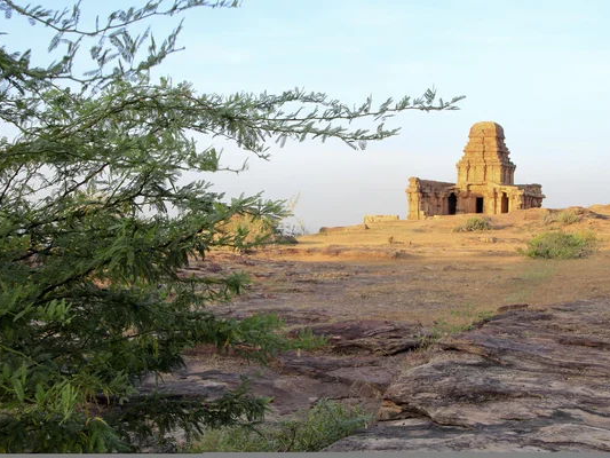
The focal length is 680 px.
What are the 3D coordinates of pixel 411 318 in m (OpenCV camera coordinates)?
(1.33, 1.12, 8.55)

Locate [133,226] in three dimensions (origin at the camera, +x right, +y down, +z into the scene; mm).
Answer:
(-683, -11, 2718)

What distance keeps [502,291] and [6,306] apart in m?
10.0

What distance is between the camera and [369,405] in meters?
4.91

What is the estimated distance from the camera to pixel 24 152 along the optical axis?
110 inches

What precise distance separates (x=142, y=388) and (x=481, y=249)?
17.4 metres

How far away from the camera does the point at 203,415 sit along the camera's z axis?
11.3 feet

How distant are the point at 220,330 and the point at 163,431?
2.53ft

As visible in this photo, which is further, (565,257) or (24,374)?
(565,257)

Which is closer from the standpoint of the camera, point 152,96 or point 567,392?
point 152,96

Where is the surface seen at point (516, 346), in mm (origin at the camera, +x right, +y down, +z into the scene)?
(1694, 939, 5489)

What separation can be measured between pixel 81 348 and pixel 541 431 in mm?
2187

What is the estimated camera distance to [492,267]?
51.3ft

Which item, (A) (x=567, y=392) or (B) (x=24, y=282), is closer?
(B) (x=24, y=282)

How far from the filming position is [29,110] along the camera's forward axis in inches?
121

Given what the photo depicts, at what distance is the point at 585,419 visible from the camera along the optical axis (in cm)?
361

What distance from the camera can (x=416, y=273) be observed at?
47.4 feet

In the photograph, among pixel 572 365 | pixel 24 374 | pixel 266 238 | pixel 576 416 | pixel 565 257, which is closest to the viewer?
pixel 24 374

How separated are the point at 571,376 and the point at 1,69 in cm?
398

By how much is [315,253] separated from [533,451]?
17744 mm

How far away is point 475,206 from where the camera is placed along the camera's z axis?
155ft

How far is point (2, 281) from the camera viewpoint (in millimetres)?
2677

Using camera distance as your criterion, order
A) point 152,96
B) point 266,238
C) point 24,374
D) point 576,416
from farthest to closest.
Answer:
point 576,416 → point 152,96 → point 266,238 → point 24,374
